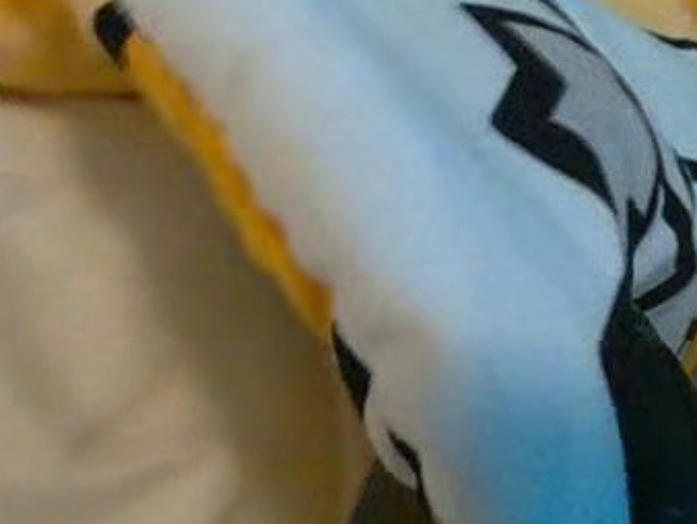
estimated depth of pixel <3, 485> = 5 inches
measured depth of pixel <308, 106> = 3 inches
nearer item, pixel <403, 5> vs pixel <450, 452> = pixel <450, 452>
